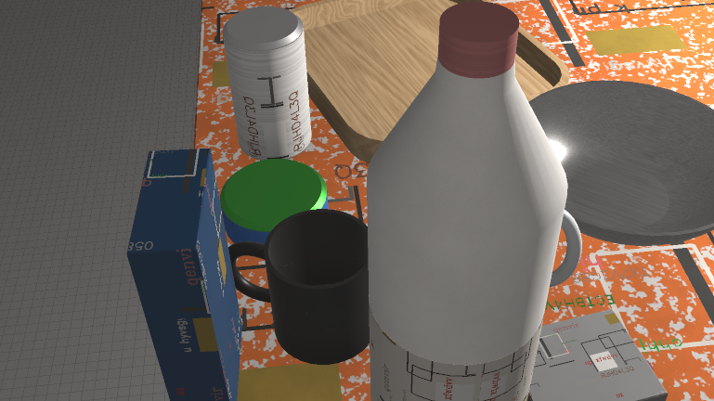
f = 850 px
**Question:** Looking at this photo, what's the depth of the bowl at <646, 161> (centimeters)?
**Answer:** Close to 72.8 centimetres.

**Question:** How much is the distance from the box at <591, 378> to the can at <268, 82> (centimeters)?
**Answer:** I'd say 33.8 centimetres.

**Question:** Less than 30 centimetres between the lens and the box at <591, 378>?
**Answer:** No.

